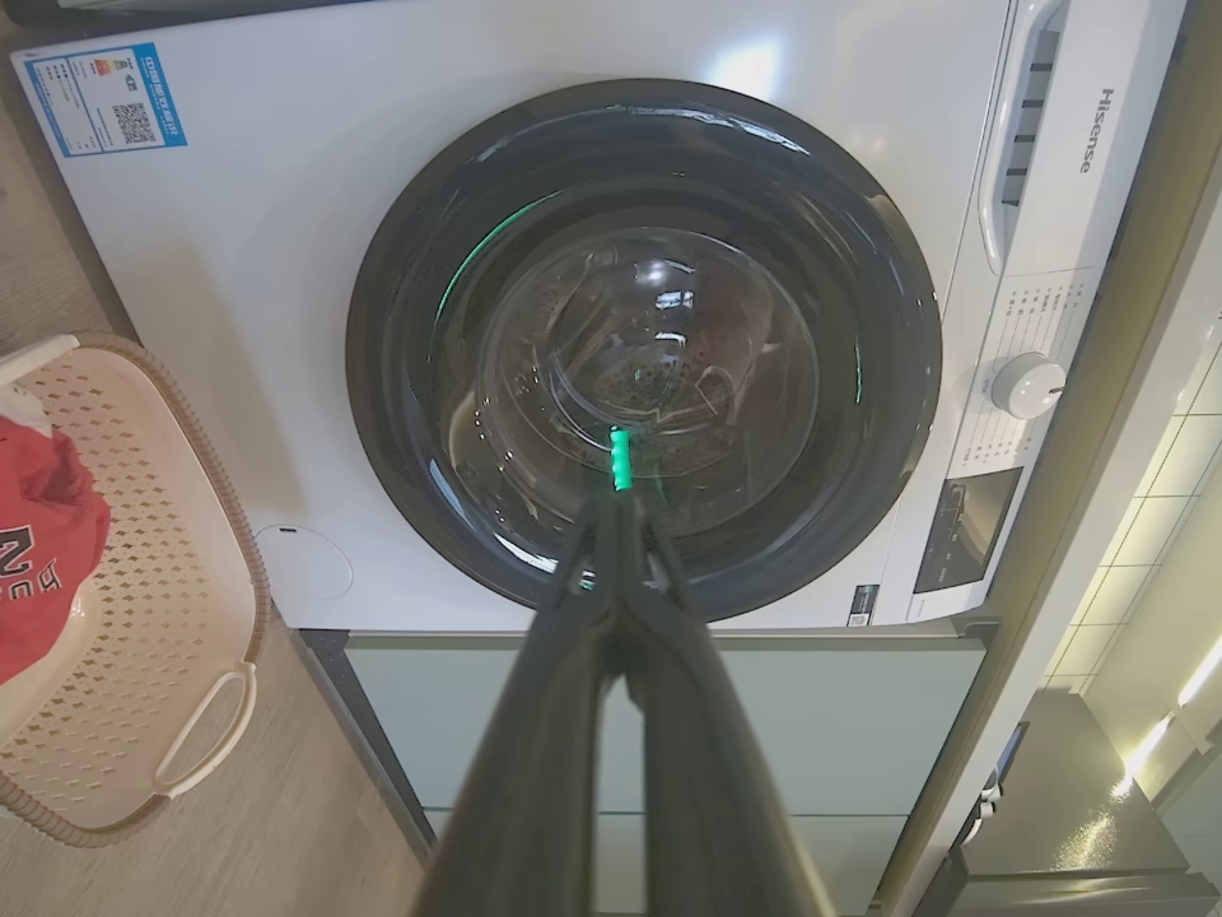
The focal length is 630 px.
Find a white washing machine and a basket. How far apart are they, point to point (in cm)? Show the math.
White washing machine: pixel (494, 231), depth ≈ 47.0 cm
Basket: pixel (47, 749), depth ≈ 39.8 cm
Difference across the image ≈ 46.4 cm
Depth difference = 47.0 - 39.8 = 7.2 cm
Total distance = √(difference across the image² + depth difference²) = √(46.4² + 7.2²) = 47.0 cm
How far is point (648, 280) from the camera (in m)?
0.514
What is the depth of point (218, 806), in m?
0.681
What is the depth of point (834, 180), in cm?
41.8
